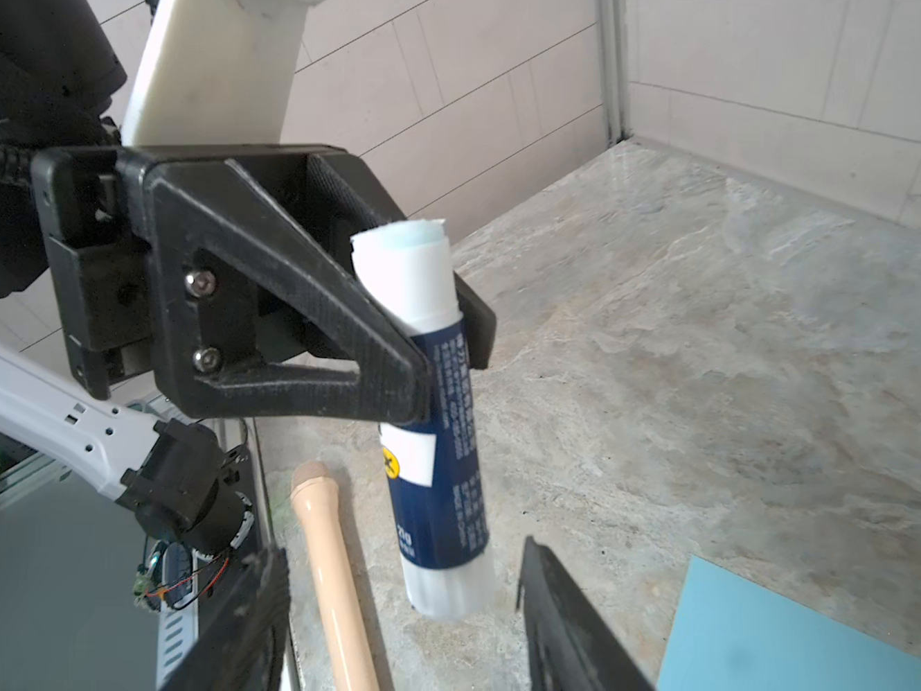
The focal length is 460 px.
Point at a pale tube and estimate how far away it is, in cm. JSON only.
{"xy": [314, 495], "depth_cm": 46.9}
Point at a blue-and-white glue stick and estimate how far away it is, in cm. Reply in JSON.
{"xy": [401, 253], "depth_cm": 9.8}
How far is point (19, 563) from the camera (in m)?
0.599
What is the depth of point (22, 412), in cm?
37.5
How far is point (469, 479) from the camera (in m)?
0.108
